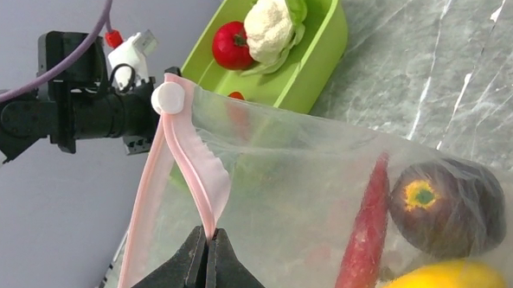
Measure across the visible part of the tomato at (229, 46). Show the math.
True size ≈ 8.0 cm
Edges: (223, 24), (237, 70)
Size in pixels = sqrt((237 - 223)^2 + (70 - 24)^2) = 48 px
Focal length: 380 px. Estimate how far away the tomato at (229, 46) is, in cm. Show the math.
Distance from the camera = focal length * true size / size in pixels = 380 * 8.0 / 48 = 63.3 cm
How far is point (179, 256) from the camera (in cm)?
10.9
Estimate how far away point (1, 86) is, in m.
0.64
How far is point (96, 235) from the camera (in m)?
0.80
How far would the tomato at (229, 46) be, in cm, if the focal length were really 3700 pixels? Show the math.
Distance from the camera = focal length * true size / size in pixels = 3700 * 8.0 / 48 = 616.7 cm
